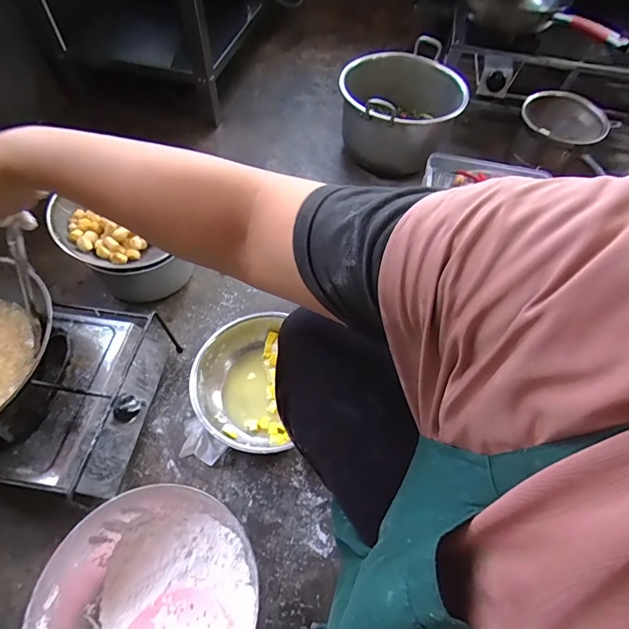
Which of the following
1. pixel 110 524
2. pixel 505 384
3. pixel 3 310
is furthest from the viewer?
pixel 3 310

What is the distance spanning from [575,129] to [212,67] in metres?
1.006

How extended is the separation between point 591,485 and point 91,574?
65.8 centimetres

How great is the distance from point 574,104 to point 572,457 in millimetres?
1262

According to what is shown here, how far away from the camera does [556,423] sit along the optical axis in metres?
0.171

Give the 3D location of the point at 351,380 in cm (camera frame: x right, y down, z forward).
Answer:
(3.3, 5.8, 36.0)

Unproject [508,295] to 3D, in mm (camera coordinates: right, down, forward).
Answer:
(85, -8, 178)

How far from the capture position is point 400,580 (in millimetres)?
204

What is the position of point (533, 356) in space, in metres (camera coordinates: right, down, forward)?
(0.092, 0.017, 0.170)

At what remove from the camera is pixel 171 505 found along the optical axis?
0.616 meters

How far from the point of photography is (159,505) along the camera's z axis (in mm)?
606

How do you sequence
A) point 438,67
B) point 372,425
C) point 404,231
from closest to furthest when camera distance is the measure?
point 404,231, point 372,425, point 438,67

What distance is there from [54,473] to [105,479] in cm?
7.2

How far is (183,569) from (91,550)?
0.132 metres

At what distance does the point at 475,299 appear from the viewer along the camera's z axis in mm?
191

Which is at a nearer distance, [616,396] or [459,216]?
[616,396]

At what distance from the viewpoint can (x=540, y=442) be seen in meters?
0.182

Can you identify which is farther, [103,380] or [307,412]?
[103,380]

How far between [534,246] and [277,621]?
2.141 feet

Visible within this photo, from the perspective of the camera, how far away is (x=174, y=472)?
2.289 ft

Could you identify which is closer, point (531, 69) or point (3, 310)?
point (3, 310)

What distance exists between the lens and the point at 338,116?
124.8 centimetres

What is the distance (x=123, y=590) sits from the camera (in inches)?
23.03
